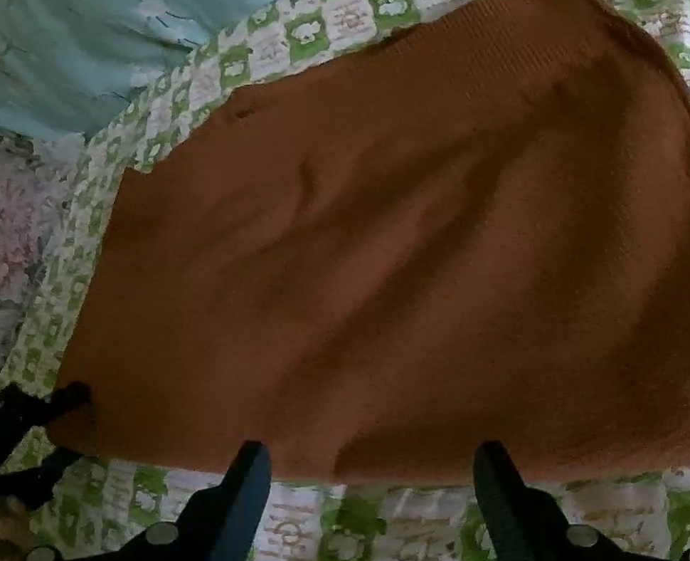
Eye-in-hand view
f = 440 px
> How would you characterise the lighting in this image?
Dim, with soft shadows
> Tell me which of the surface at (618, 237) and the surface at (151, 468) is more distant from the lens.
the surface at (151, 468)
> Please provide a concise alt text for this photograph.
A brown knitted item lies spread over patterned fabric, with dark gripper fingers visible at the edge of the view.
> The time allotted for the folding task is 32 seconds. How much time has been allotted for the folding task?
The time allotted for the folding task is 32 seconds.
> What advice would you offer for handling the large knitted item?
Grasp it gently and avoid stretching the knit.
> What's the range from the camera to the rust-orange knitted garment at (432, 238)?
about 8.6 in
